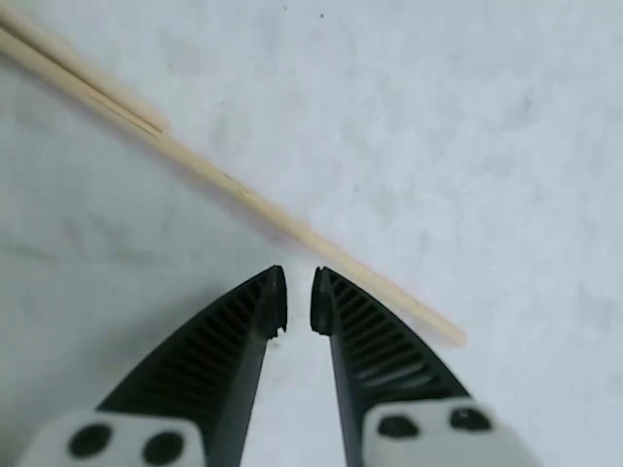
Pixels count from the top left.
Q1. I'd like the distance from the camera to the spot at 118,203. Tell me briefly.
A1. 6.0 inches.

Q2. how far the spot at 350,186 from the spot at 296,379
Answer in a sentence.
A2. That's roughly 3.1 inches.

Q3. camera to the spot at 498,188 distance pls
Tell me briefly.
A3. 7.6 inches or so.

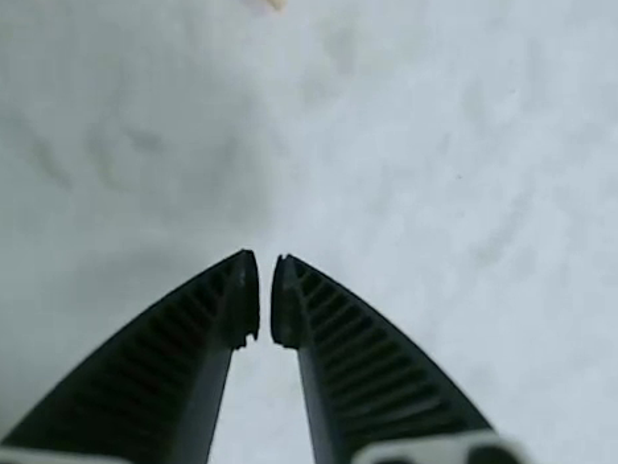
Q4. I'd like the distance from the camera to the spot at 169,82. Tell me briefly.
A4. 5.8 inches.

Q5. how far the spot at 295,156 from the spot at 31,292
Answer in a sentence.
A5. That's roughly 2.9 inches.

Q6. camera to the spot at 452,348 distance pls
Tell me briefly.
A6. 6.9 inches or so.

